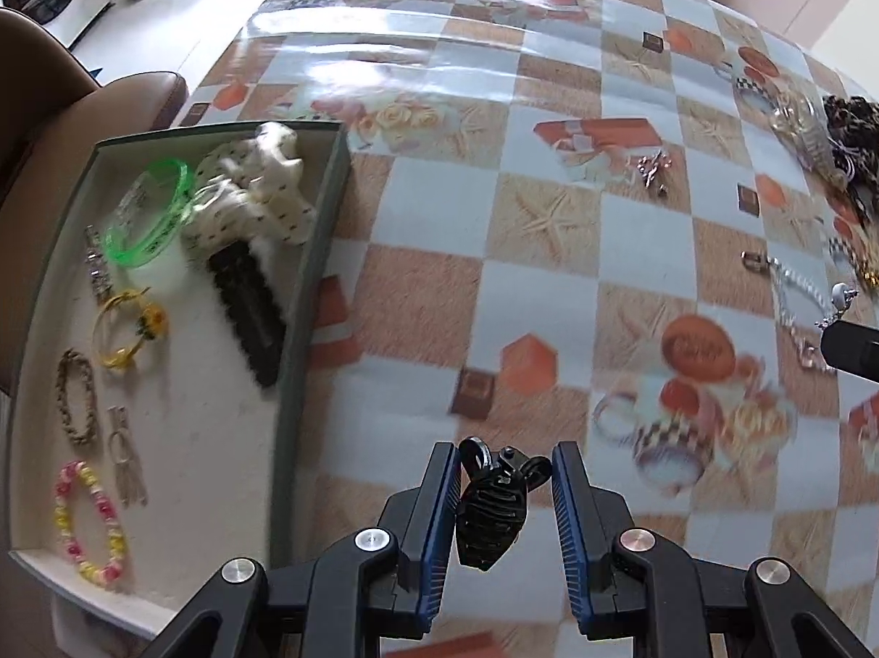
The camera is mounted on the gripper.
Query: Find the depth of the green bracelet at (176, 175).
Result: 219 millimetres
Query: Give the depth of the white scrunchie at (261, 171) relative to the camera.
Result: 192 millimetres
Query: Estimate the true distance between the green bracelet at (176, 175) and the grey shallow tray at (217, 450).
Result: 180 millimetres
